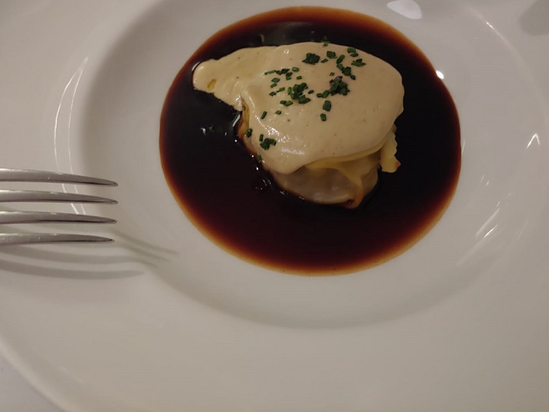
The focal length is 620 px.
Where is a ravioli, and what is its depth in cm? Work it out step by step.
Pixel: (312, 115)
Endpoints: (205, 60), (398, 161)
Size in the image = sqrt((398 - 205)^2 + (161 - 60)^2) = 218 px
Actual size: about 7.4 cm
Depth = focal length * actual size / size in the image = 620 * 7.4 / 218 = 21.0 cm
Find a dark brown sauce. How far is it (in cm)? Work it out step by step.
Pixel: (288, 216)
Endpoints: (162, 158), (460, 156)
Size in the image = sqrt((460 - 162)^2 + (158 - 156)^2) = 298 px
Actual size: about 10.3 cm
Depth = focal length * actual size / size in the image = 620 * 10.3 / 298 = 21.4 cm
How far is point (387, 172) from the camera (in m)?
0.220
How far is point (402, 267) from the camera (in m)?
0.189
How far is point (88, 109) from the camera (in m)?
0.202
